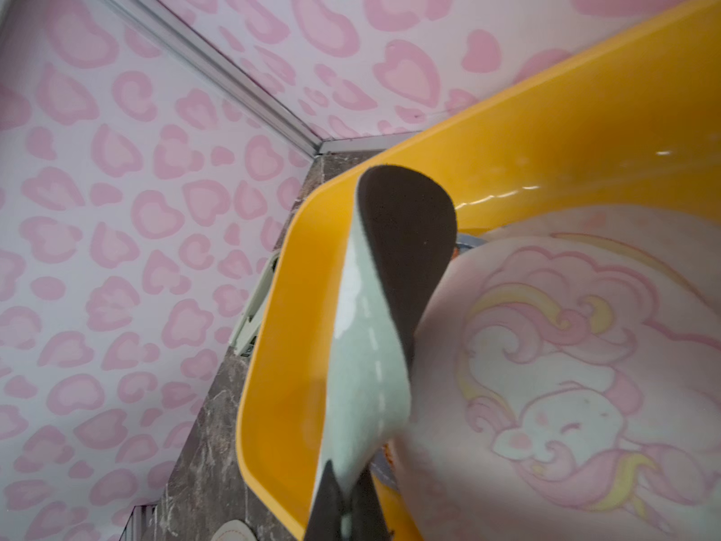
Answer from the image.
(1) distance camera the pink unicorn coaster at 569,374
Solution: Roughly 0.158 meters
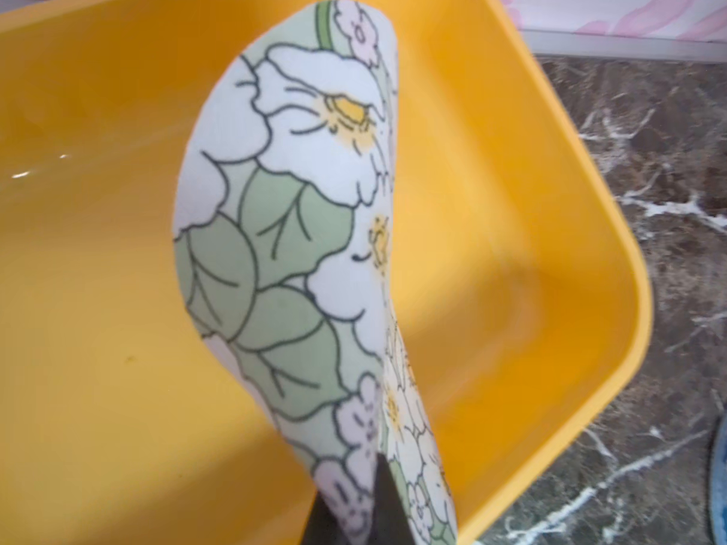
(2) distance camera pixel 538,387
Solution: Roughly 0.213 meters
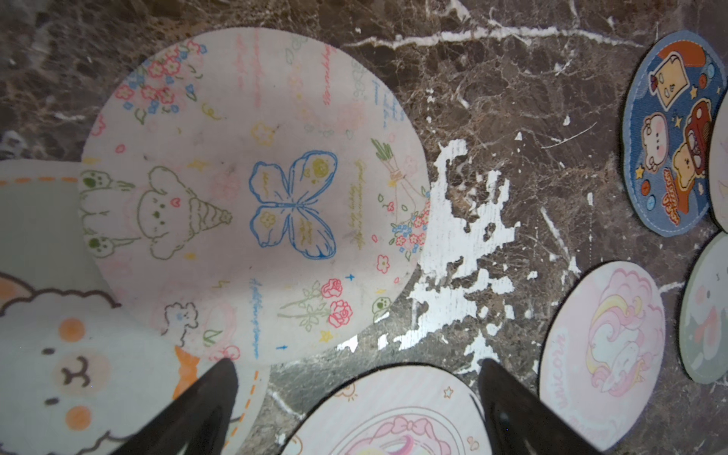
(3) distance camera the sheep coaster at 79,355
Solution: Roughly 0.119 meters
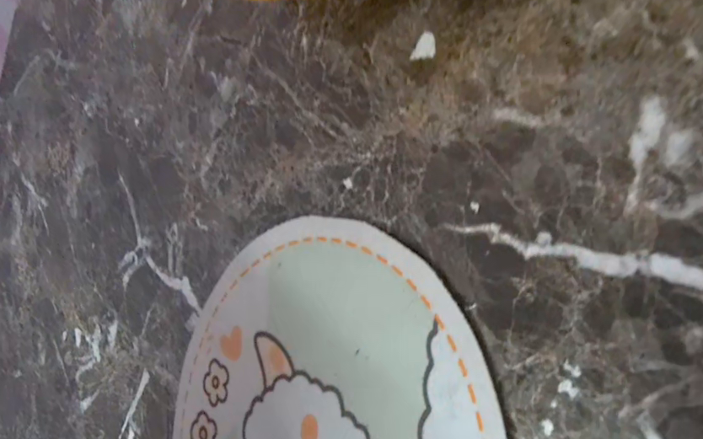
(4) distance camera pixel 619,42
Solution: Roughly 0.145 meters
